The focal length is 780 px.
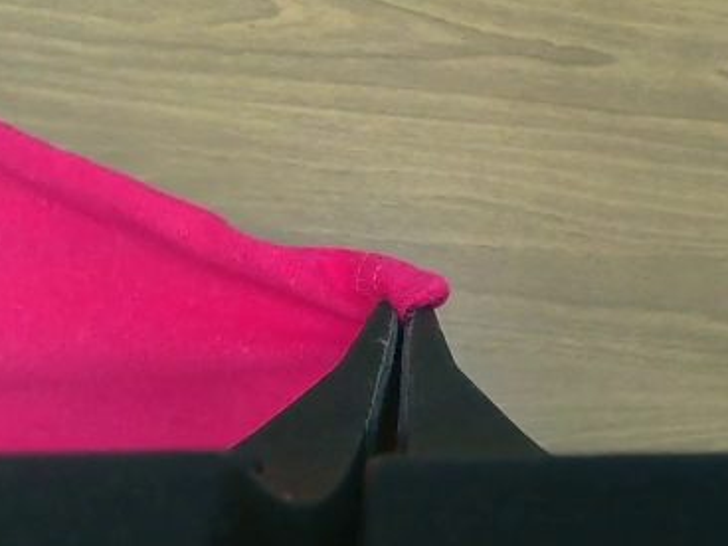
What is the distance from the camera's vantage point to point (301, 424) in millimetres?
92

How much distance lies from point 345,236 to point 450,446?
0.647ft

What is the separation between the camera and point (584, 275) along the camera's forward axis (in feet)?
0.938

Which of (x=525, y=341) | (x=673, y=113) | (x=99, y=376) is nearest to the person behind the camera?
(x=99, y=376)

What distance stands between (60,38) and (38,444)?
0.456ft

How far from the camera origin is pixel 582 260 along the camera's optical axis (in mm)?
287

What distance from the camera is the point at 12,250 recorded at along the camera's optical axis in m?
0.246

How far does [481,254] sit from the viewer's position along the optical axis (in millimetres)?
283

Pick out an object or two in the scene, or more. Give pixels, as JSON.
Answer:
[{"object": "hem", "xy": [368, 273]}]

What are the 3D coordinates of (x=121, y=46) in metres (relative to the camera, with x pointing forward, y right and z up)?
(0.280, -0.086, 0.081)

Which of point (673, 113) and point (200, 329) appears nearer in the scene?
point (200, 329)

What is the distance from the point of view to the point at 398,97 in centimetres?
29.0

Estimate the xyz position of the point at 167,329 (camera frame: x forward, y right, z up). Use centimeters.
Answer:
(23.9, -5.8, -1.6)

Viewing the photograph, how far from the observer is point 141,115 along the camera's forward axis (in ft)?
0.906

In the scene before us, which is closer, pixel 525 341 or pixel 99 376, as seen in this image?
pixel 99 376

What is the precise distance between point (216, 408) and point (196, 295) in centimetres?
3.4

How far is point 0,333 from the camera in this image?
23.9 cm

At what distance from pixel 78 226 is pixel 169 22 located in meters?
0.086
